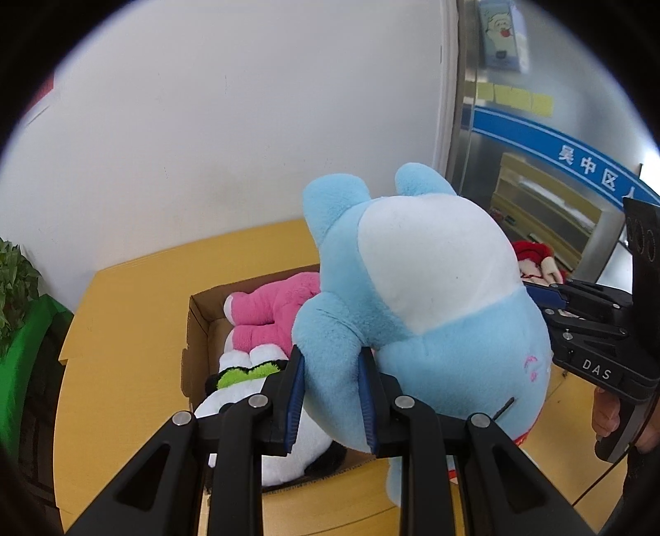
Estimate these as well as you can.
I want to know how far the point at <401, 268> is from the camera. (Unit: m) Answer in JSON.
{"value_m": 0.099}
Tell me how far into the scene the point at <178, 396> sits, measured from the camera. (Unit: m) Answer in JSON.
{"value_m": 0.345}
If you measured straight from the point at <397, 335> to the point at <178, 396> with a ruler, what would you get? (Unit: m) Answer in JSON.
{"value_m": 0.416}
